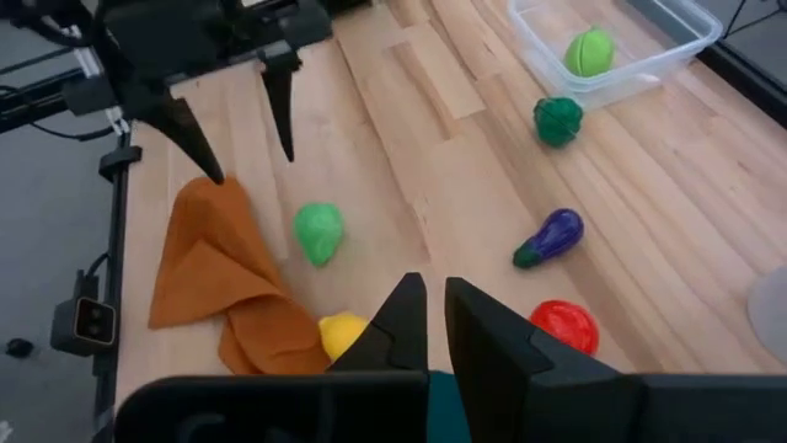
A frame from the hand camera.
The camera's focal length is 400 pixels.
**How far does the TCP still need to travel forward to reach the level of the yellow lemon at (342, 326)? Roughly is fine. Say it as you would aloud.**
nineteen centimetres

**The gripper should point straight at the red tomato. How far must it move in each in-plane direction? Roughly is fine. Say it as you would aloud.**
right thirteen centimetres, down twelve centimetres

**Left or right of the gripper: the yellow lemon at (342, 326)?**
left

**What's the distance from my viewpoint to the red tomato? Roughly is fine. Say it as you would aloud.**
thirty-two centimetres

